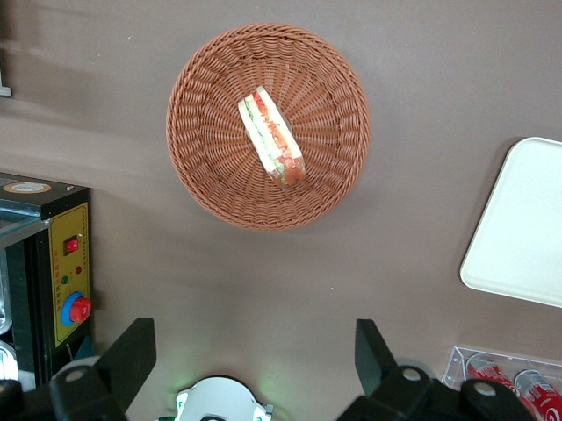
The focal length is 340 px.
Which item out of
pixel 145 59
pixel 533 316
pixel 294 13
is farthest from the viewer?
pixel 533 316

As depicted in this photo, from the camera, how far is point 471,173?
0.538 m

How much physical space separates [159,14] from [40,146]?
298 mm

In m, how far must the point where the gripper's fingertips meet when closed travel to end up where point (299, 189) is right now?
0.400

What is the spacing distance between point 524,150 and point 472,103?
0.366 ft

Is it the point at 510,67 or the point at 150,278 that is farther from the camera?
the point at 150,278

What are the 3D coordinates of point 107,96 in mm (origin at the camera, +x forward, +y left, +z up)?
(538, 280, 190)

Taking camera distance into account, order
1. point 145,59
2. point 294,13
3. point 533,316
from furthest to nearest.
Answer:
point 533,316
point 145,59
point 294,13

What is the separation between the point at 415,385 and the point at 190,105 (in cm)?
48.7

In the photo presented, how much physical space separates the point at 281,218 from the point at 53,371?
0.453 metres

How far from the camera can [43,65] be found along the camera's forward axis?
530 mm

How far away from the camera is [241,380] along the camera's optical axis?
69.8 cm

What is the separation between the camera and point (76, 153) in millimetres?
570

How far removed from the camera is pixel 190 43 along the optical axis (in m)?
0.507

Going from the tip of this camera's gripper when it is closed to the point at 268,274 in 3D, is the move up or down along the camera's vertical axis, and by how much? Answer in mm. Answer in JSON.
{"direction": "down", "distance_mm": 55}

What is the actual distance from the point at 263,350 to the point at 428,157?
0.467 meters

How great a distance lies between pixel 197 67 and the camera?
46.2 cm

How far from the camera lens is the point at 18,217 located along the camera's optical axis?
473 mm

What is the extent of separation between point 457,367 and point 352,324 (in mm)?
216

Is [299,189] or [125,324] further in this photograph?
[125,324]

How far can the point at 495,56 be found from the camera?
485 mm

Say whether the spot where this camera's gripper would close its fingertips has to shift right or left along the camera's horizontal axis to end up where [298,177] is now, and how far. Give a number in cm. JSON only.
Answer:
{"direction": "right", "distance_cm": 3.1}

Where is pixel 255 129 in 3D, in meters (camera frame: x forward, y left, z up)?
(0.465, 0.037, 0.117)

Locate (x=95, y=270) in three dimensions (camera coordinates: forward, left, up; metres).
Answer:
(0.638, 0.355, -0.105)

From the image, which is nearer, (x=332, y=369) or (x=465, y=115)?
(x=465, y=115)

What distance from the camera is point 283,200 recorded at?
0.557m

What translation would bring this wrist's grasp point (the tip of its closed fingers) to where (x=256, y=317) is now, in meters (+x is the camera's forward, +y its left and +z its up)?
(0.485, 0.038, -0.144)
